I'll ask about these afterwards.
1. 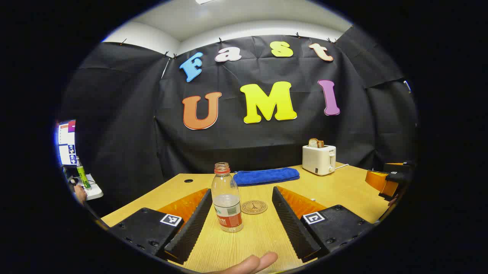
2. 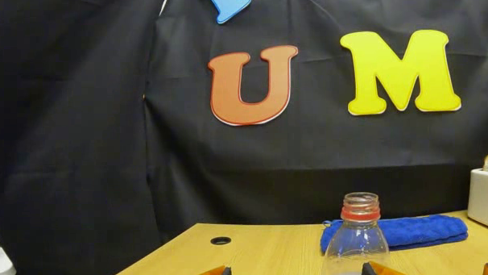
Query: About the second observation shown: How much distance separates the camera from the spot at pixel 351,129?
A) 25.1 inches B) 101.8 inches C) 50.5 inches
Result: A) 25.1 inches
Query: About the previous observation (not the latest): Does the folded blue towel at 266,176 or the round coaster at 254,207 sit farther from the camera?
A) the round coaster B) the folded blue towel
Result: B) the folded blue towel
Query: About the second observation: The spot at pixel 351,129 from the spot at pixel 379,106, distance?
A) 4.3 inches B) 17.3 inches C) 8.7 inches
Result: A) 4.3 inches
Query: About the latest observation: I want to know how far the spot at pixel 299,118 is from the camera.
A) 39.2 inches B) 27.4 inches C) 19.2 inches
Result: B) 27.4 inches
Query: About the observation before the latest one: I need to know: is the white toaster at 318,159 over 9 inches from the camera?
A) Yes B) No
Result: A) Yes
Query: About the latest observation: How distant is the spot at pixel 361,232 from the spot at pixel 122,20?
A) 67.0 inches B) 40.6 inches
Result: B) 40.6 inches
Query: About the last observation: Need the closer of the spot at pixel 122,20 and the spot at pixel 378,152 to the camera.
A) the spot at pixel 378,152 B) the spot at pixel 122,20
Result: A) the spot at pixel 378,152
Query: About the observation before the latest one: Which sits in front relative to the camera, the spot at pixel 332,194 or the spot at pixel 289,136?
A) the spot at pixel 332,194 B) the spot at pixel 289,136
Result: A) the spot at pixel 332,194
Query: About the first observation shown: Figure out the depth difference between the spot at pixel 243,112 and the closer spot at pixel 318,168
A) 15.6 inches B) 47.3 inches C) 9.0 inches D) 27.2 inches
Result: C) 9.0 inches
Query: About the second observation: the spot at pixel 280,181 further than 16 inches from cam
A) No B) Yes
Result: B) Yes
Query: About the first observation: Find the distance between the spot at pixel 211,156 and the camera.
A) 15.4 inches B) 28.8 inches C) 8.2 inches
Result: B) 28.8 inches
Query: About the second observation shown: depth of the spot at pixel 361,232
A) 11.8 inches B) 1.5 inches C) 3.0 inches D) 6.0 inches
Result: D) 6.0 inches
